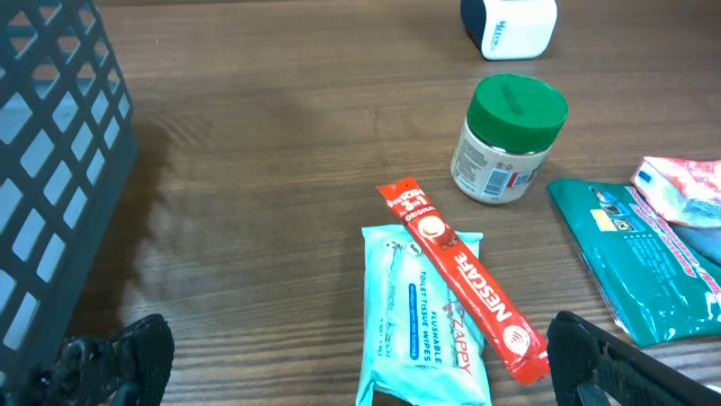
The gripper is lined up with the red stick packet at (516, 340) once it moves 8.5 cm to the right and 8.3 cm down.
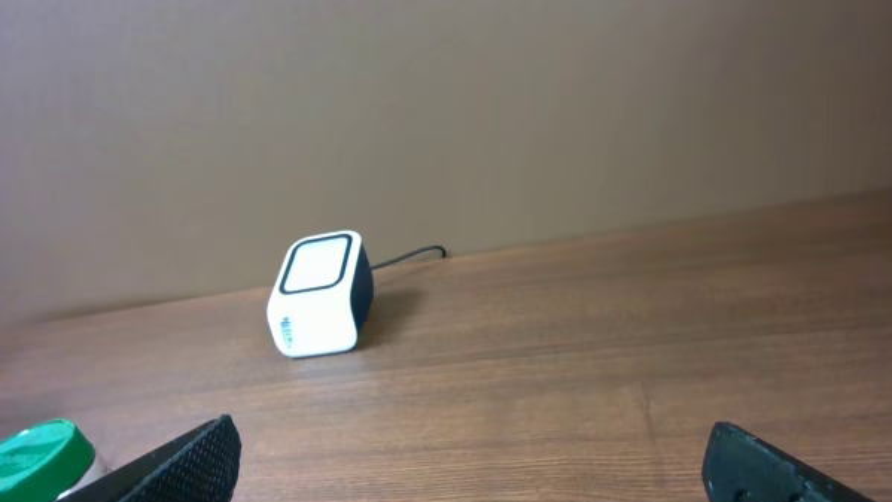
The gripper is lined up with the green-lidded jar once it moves 25.5 cm to the left and 15.7 cm down.
